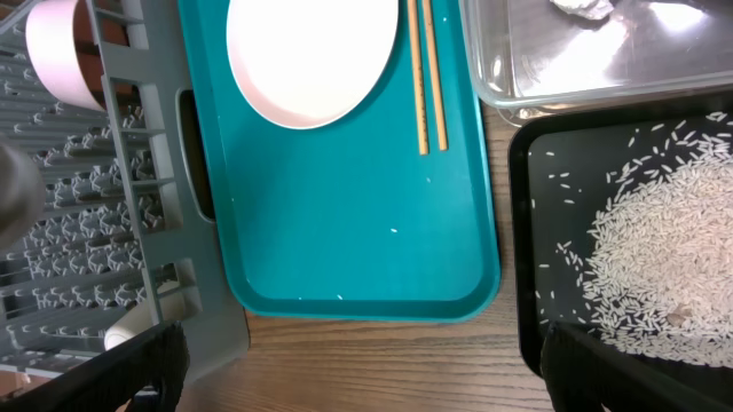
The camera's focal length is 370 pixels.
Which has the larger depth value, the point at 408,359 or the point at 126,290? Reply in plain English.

Ranking the point at 408,359 and the point at 126,290 by depth, the farther comes out as the point at 126,290.

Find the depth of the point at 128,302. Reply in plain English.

Measured from the camera, the point at 128,302 is 50 centimetres away.

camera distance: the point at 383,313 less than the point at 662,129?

No

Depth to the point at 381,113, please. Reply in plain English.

The camera's distance to the point at 381,113 comes out to 33 centimetres.

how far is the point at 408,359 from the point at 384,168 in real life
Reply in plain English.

Between the point at 384,168 and the point at 408,359, the distance is 18 centimetres.

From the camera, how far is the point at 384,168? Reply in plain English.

By my estimate, the point at 384,168 is 34 centimetres from the camera.

